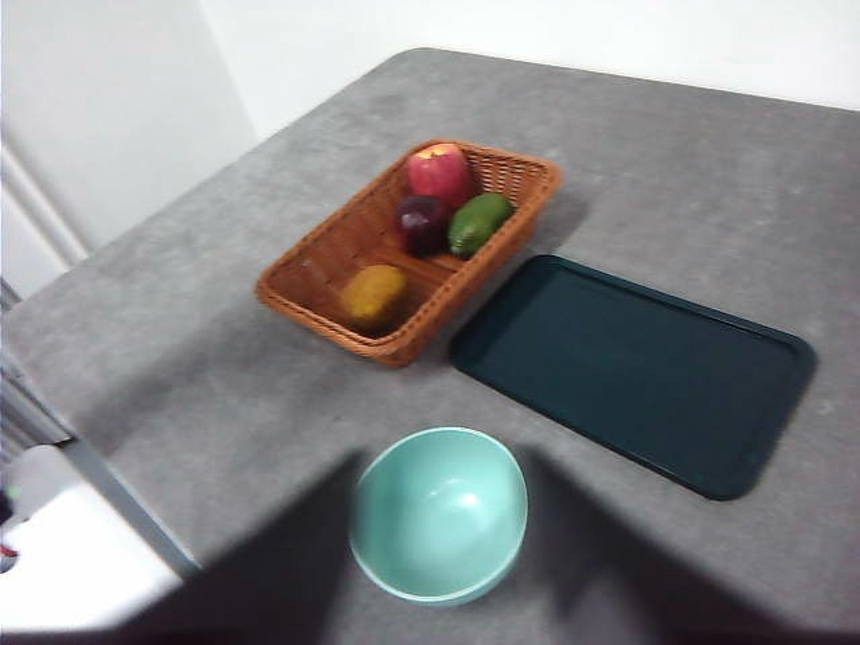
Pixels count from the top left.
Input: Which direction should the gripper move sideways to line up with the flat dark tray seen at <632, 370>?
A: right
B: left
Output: A
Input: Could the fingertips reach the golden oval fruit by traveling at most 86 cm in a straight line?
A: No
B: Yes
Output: B
